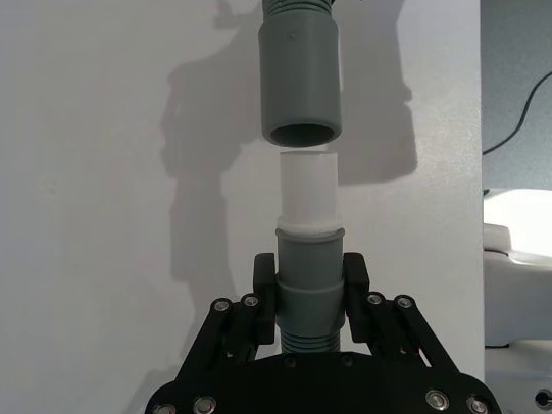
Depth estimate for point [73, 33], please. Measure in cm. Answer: about 26.1 centimetres
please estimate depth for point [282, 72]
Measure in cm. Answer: about 15.4 centimetres
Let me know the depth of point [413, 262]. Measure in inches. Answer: about 9.9 inches
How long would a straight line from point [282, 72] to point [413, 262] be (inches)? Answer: about 6.1 inches
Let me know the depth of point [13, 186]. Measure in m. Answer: about 0.226 metres
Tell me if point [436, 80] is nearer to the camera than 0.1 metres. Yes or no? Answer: no
